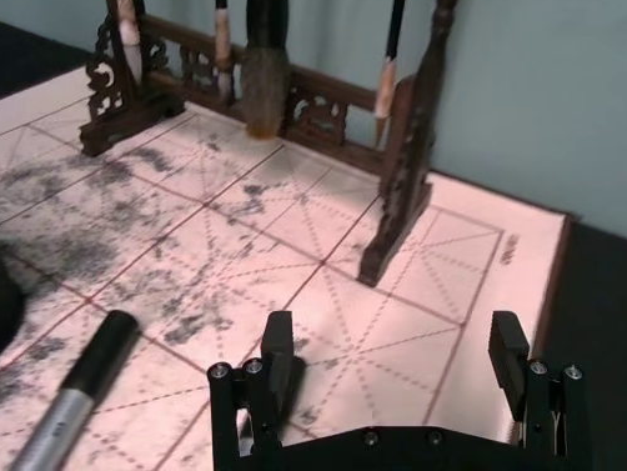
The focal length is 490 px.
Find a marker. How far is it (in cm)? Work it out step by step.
Location: (79, 389)
Edge pixels: (60, 386), (94, 407)
Span in the image = √((94 - 60)² + (407 - 386)²) = 40 px
True span ≈ 1.9 cm
Depth = focal length · true span / span in the image = 490 · 1.9 / 40 = 23.3 cm
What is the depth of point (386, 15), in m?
0.399
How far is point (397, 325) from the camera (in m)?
0.296
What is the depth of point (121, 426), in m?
0.233
